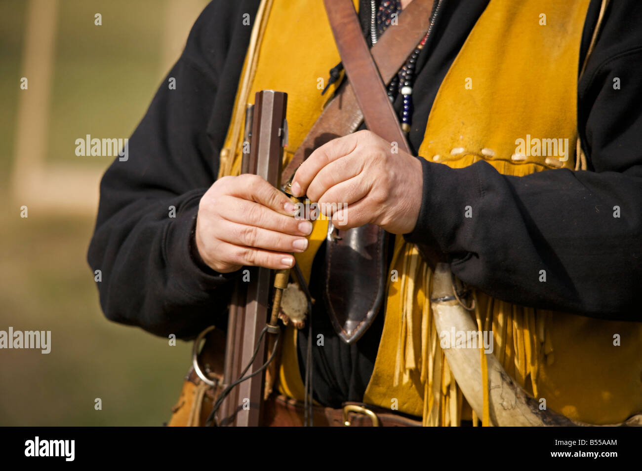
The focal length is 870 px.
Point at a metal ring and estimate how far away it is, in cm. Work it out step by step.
Position in the image: (196, 357)
Edges: (201, 332), (204, 382)
Apparent size = √((204 − 201)² + (382 − 332)²) = 50 px
Actual size ≈ 5.3 cm
Distance = focal length × actual size / apparent size = 870 × 5.3 / 50 = 92.2 cm
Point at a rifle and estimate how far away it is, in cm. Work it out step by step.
Position in the image: (259, 284)
Edges: (241, 425), (272, 92)
Apparent size = √((272 − 241)² + (425 − 92)²) = 334 px
Actual size ≈ 32.1 cm
Distance = focal length × actual size / apparent size = 870 × 32.1 / 334 = 83.6 cm
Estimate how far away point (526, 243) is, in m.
0.754
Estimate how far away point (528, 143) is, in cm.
81.2
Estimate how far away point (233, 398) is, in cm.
84.7
